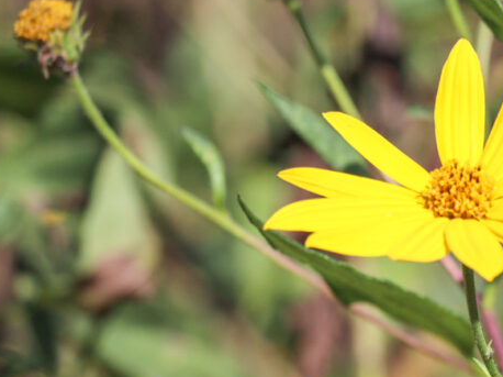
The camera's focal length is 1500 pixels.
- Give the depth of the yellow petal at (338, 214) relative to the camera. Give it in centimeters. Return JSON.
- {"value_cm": 28.5}
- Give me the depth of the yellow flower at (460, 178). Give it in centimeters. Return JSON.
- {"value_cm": 30.9}
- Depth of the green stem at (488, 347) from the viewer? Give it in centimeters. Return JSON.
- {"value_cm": 26.4}
